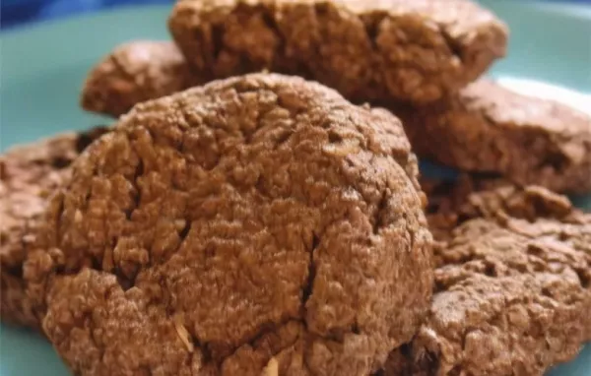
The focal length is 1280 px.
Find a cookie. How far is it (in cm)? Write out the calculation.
Pixel: (135, 77)
Opposite edges: (81, 97), (184, 60)
Apparent size = √((184 − 81)² + (97 − 60)²) = 109 px
True size ≈ 2.3 cm
Depth = focal length × true size / apparent size = 1280 × 2.3 / 109 = 27.0 cm
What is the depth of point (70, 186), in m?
0.231
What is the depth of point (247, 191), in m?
0.217
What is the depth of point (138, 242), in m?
0.220
